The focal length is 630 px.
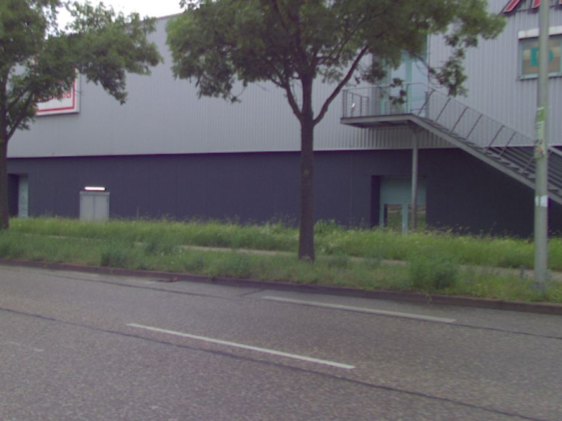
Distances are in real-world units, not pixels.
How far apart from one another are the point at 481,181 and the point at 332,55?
13110 mm

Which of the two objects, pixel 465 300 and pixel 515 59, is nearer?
pixel 465 300

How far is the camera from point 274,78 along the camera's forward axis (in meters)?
15.8

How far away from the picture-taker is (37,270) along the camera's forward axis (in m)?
14.1

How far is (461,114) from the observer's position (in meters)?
24.7

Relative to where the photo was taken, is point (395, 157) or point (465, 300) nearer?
point (465, 300)

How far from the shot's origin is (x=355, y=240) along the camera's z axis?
55.8 feet

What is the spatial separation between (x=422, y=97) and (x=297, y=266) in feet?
52.8

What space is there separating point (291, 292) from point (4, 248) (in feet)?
26.3

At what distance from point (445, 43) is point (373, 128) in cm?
1243

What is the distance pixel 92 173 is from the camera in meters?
34.7

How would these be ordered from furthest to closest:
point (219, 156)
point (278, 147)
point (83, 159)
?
point (83, 159) → point (219, 156) → point (278, 147)

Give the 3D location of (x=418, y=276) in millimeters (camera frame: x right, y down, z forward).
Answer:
(2190, 1039, 11055)

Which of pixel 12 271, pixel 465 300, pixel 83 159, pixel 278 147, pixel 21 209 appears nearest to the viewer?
pixel 465 300

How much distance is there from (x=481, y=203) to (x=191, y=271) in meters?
15.0

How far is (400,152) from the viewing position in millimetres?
26213

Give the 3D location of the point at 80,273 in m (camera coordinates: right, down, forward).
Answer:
(-4.45, 1.39, 13.63)

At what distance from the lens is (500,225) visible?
2448 cm

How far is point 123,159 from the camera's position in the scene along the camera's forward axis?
3341 cm

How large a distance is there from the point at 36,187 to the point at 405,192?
73.8 feet

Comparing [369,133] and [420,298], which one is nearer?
[420,298]

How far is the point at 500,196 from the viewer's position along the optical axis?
24.5 meters

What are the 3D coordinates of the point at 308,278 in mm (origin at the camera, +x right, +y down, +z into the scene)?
(451, 1181, 11780)
